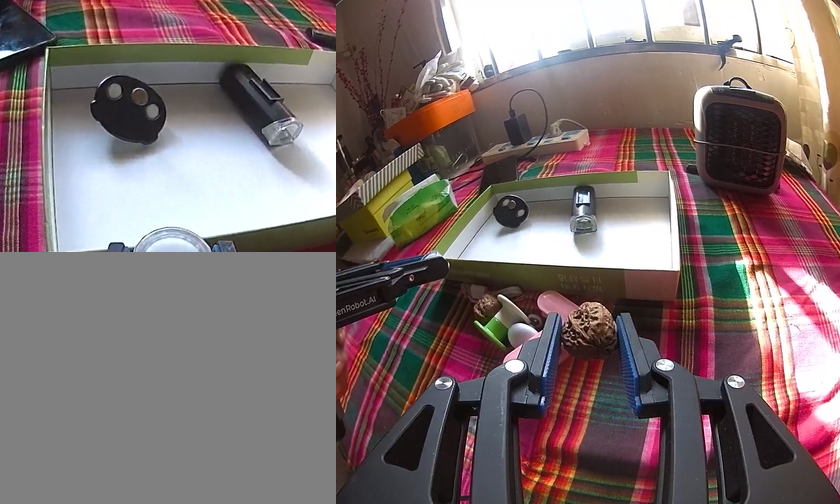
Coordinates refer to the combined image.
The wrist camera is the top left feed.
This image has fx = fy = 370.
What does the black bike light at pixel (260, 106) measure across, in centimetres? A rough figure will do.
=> 3 cm.
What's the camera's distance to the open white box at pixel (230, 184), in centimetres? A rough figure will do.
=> 21 cm.
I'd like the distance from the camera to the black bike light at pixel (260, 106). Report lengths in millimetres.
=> 238 mm.
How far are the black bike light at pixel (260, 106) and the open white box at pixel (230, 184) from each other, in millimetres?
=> 60 mm.
